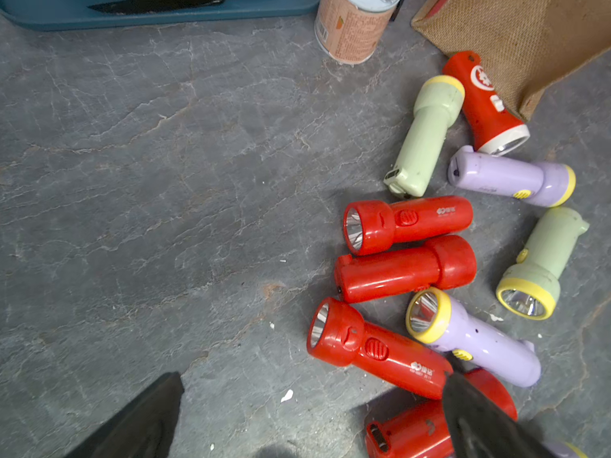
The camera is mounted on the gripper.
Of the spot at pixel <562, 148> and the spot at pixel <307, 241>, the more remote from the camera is the spot at pixel <562, 148>.
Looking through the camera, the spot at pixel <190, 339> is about 222 mm away.
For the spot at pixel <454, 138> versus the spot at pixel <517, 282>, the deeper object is the spot at pixel <454, 138>.
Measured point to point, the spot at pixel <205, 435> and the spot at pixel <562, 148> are 493 mm apart.
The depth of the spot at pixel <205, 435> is 211 mm.
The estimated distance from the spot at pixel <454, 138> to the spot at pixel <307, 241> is 211 mm.
